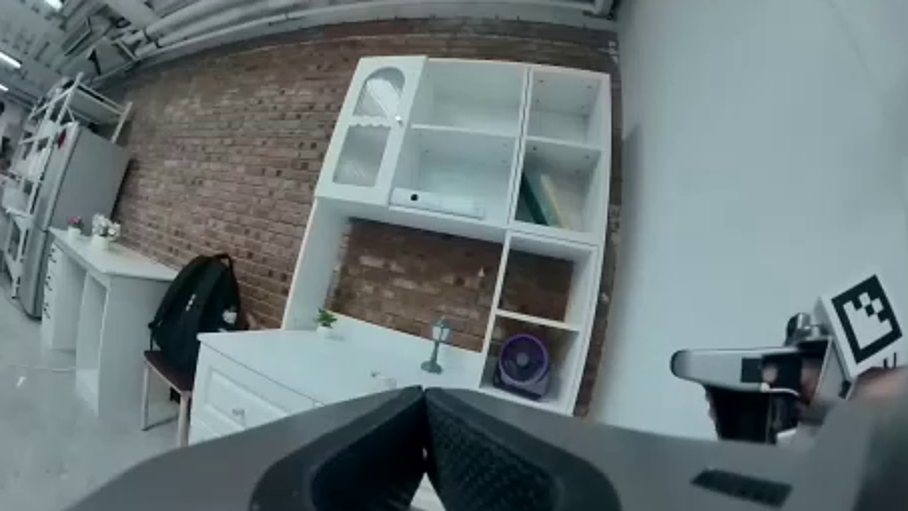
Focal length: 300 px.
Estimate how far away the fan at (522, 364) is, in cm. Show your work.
Physical size ≈ 14.5 cm
Edge pixels: (500, 358), (547, 371)
Size in pixels = √((547 − 500)² + (371 − 358)²) = 49 px
Distance = focal length × physical size ÷ size in pixels = 300 × 14.5 ÷ 49 = 88.8 cm
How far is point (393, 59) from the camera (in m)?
1.17
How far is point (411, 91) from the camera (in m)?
1.10
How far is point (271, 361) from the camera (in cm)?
70.3
